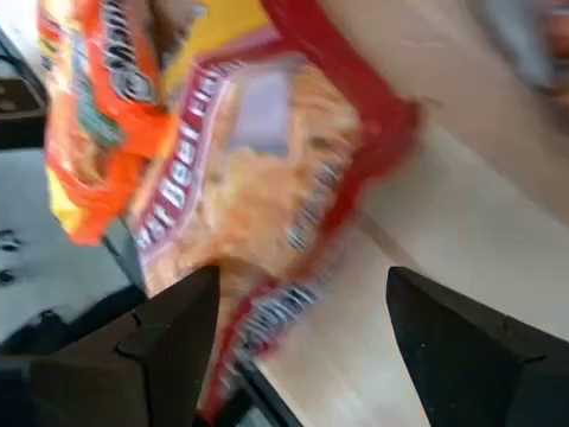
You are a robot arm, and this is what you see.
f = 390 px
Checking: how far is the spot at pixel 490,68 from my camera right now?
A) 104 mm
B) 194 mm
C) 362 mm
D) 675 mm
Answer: A
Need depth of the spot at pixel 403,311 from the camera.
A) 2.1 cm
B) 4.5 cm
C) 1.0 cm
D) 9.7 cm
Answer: D
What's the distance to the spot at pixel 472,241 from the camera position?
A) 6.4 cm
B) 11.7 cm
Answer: B
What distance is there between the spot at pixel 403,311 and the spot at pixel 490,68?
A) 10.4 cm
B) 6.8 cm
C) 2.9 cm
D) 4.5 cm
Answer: B
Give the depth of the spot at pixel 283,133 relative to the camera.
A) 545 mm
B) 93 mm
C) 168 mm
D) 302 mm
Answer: B
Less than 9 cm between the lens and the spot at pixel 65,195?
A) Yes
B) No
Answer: B
